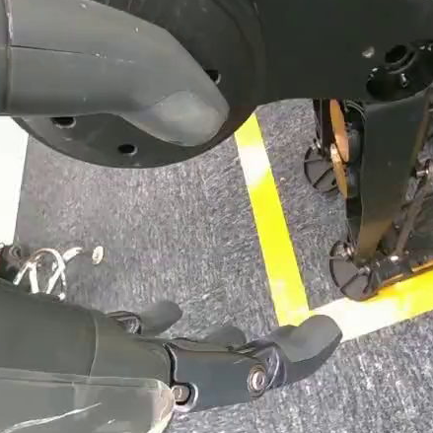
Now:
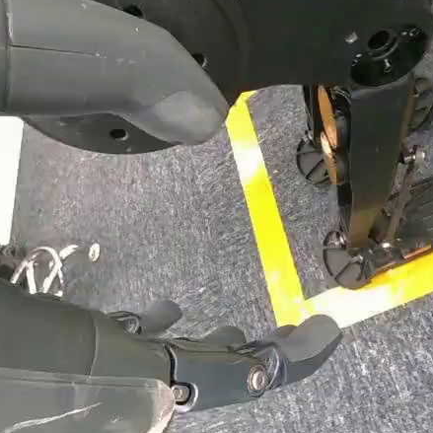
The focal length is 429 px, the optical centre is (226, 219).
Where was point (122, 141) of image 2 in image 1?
[130, 156]
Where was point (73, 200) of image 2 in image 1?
[78, 202]
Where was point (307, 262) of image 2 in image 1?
[312, 272]
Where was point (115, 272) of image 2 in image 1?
[119, 276]
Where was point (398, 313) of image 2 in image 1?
[405, 327]
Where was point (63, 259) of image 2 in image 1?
[67, 261]
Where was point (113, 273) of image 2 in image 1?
[117, 277]
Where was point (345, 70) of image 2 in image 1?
[361, 85]
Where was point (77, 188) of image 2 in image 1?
[82, 190]
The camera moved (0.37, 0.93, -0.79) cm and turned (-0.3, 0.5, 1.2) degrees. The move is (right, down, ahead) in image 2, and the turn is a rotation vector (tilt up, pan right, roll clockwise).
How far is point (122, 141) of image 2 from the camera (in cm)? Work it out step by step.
In image 1: (130, 156)
Lens distortion: small
With the camera's turn undone = (130, 156) rotated by (0.3, -0.5, -1.2) degrees = (125, 156)
Parallax in y = 156 - 141 = 15 px
Pixels from centre = 156 - 219 = -63 px
Depth = (focal length * move down - pixels from centre * move ahead) / parallax = (429 * 0.93 - (-63) * (-0.79)) / 15 = (398.97 - 49.77) / 15 = 349.2 / 15 = 23.3 cm
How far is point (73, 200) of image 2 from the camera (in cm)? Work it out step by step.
In image 1: (78, 202)
Lens distortion: small
With the camera's turn undone = (78, 202) rotated by (0.3, -0.5, -1.2) degrees = (73, 203)
Parallax in y = 203 - 200 = 3 px, too small to triangulate
Depth by eye ≈ 130.5 cm
